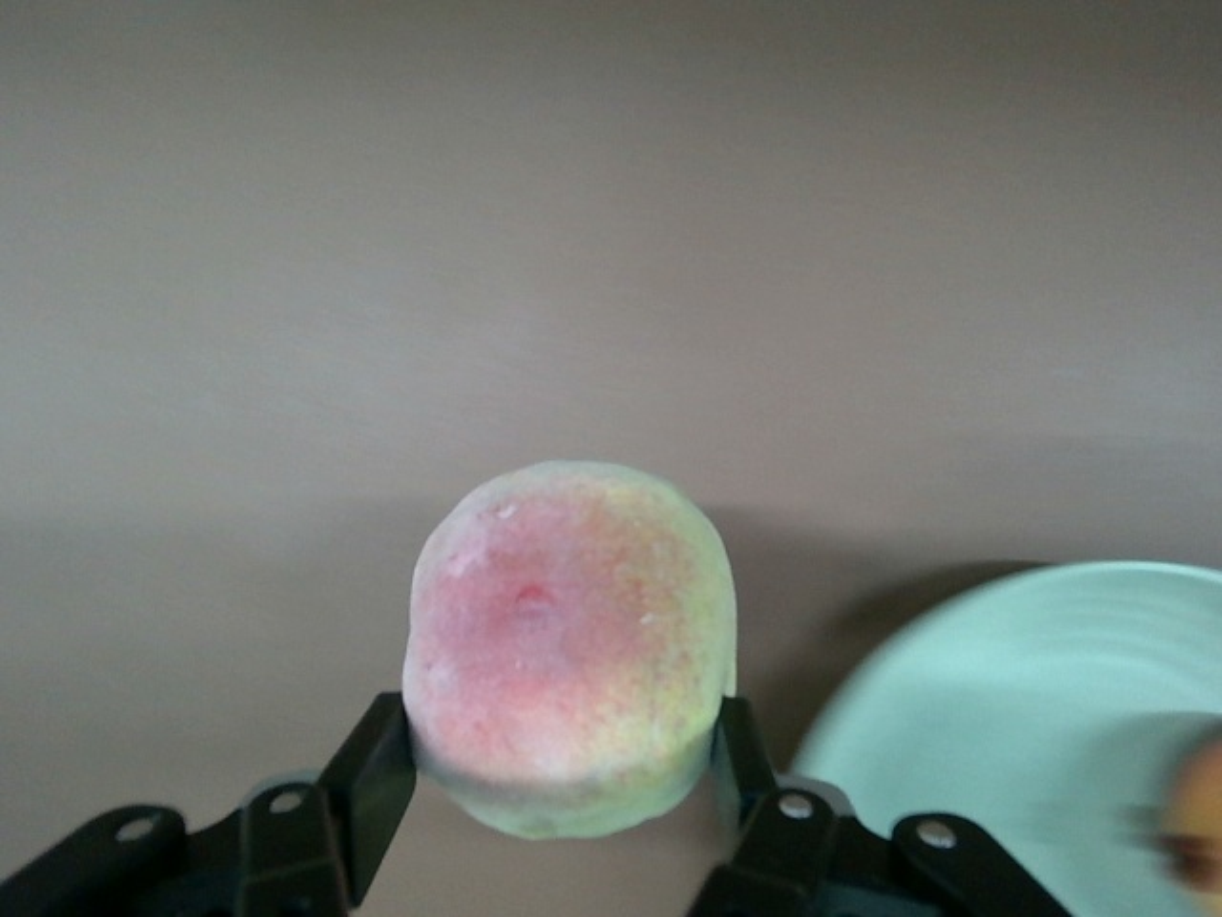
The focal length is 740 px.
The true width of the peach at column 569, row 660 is 6.3 cm.
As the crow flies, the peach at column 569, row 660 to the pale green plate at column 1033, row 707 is 21.3 cm.
